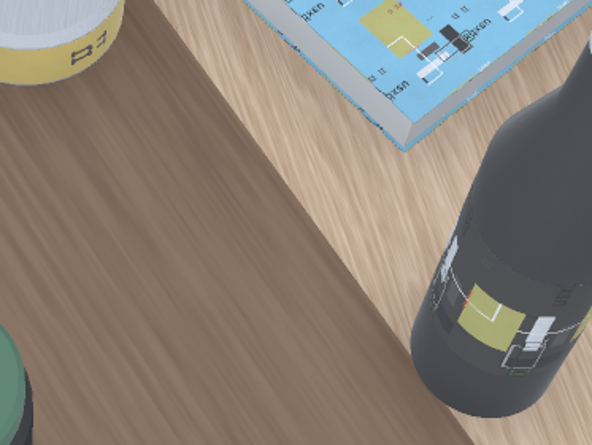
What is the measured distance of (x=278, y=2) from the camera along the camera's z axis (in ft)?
2.557

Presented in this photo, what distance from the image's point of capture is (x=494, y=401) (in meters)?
0.700

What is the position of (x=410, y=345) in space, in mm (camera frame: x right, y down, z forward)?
(46, 50, 727)

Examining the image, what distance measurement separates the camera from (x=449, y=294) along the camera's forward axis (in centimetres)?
66.3

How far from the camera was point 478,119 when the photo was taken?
78.5cm

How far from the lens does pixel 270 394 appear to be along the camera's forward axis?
70.7cm

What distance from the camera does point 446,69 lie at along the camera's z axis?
2.513 ft

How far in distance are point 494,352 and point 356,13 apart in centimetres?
18.2

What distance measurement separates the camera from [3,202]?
0.733 m

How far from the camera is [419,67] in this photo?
0.764m

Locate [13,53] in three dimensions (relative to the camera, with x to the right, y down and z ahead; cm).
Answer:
(-11.6, -7.0, 73.7)

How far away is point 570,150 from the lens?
0.571m

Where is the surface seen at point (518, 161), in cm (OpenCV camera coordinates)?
(7.3, -2.0, 59.0)
